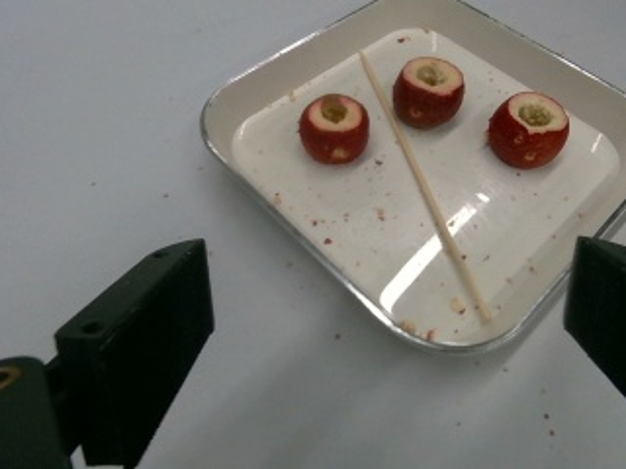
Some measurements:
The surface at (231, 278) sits 0.16 meters from the camera.
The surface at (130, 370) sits 0.07 meters from the camera.
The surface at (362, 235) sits 0.16 meters from the camera.
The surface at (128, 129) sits 0.20 meters from the camera.
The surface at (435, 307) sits 0.15 meters from the camera.
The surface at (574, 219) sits 0.16 meters from the camera.
